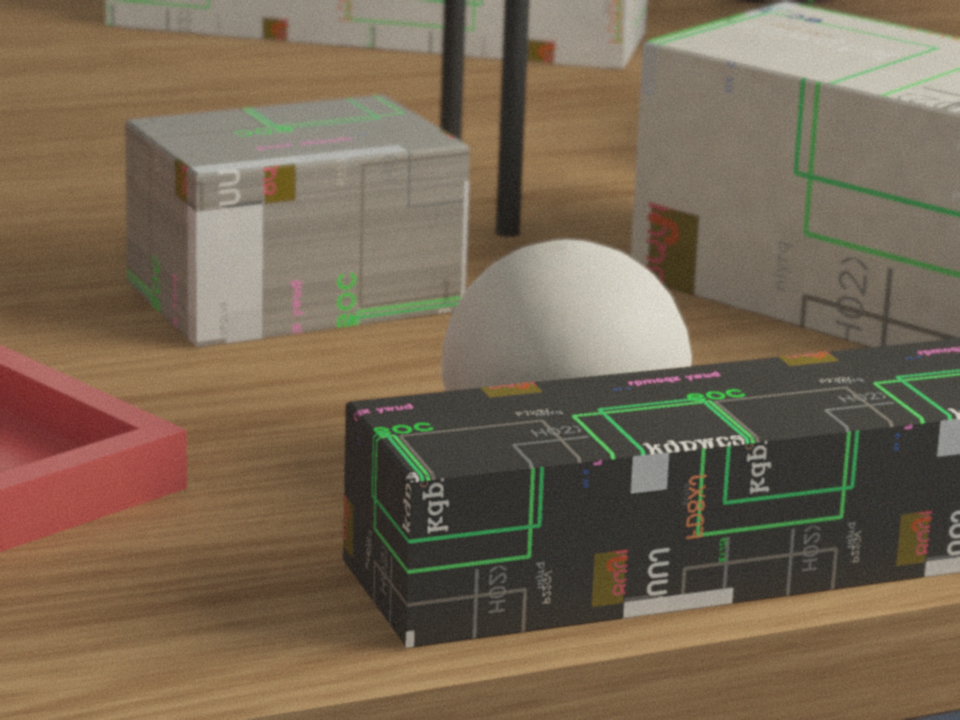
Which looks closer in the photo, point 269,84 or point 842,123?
point 842,123

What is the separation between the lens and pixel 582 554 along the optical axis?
541 mm

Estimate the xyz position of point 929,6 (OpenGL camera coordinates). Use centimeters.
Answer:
(18.1, 14.3, -107.7)

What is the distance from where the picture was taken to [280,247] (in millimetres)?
689

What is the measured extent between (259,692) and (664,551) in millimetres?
90

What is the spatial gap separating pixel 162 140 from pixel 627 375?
178 mm

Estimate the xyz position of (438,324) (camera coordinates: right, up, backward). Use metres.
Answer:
(-0.011, 0.009, -0.712)

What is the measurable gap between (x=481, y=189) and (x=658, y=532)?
0.295 m

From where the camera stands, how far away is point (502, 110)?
77.0 centimetres

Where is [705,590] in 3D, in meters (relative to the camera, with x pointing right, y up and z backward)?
(0.047, -0.048, -0.555)

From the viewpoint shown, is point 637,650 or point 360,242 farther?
point 360,242

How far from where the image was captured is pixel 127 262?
729mm

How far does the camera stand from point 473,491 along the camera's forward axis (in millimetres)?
527

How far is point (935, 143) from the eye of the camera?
67.6cm

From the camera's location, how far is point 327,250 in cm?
69.5

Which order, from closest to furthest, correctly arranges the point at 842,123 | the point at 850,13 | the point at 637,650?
the point at 637,650 → the point at 842,123 → the point at 850,13

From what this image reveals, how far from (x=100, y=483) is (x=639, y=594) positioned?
0.124 metres

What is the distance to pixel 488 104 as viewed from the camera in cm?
91.7

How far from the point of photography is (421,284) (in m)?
0.712

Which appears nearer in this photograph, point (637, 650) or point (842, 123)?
point (637, 650)

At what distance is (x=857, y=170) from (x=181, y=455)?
20.2 cm

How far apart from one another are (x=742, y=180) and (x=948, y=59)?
0.213ft

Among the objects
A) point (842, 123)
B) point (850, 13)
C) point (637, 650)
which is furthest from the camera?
point (850, 13)
